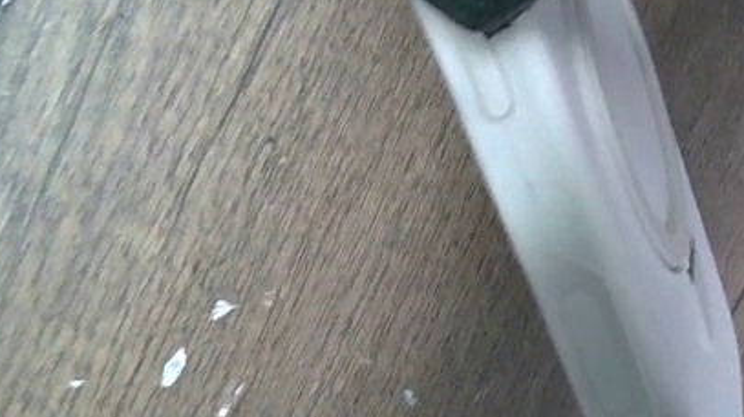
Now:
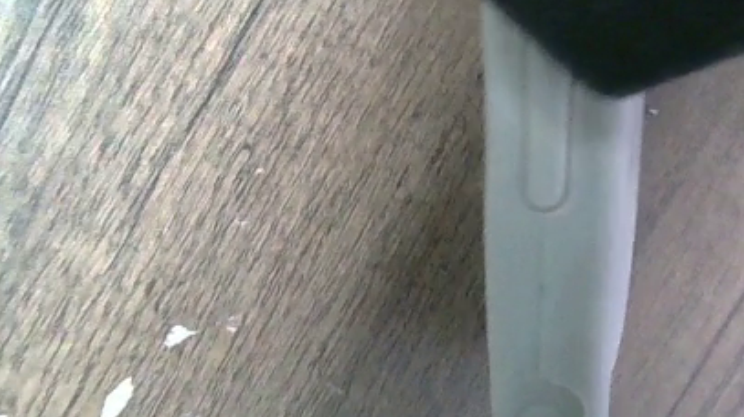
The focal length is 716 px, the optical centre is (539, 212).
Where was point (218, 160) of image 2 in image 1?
[246, 152]
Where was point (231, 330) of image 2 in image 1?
[267, 304]
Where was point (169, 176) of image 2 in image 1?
[206, 168]
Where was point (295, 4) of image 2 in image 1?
[303, 14]
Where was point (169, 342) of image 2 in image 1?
[214, 316]
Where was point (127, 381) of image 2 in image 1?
[181, 351]
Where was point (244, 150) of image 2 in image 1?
[268, 143]
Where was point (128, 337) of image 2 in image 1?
[180, 311]
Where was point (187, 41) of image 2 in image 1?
[214, 51]
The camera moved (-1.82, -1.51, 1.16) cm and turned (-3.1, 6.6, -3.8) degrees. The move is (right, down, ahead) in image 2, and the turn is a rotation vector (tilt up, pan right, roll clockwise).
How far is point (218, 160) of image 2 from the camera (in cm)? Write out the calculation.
Match in image 1: (246, 152)
Lens distortion: small
Corrected for the turn = (246, 152) rotated by (3.1, -6.6, 3.8) degrees = (148, 85)
Shift in y = 85 - 160 = -75 px
Pixels from centre = 85 - 212 = -127 px
Depth = (focal length × move down - pixels from centre × move ahead) / shift = (716 × (-1.51) - (-127) × 1.16) / (-75) = (-1081.16 - (-147.32)) / (-75) = -933.84 / (-75) = 12.5 cm
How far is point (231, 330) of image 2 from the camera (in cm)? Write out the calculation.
Match in image 1: (267, 304)
Lens distortion: small
Corrected for the turn = (267, 304) rotated by (3.1, -6.6, 3.8) degrees = (165, 247)
Shift in y = 247 - 330 = -83 px
Pixels from centre = 247 - 212 = 35 px
Depth = (focal length × move down - pixels from centre × move ahead) / shift = (716 × (-1.51) - 35 × 1.16) / (-83) = (-1081.16 - 40.6) / (-83) = -1121.76 / (-83) = 13.5 cm
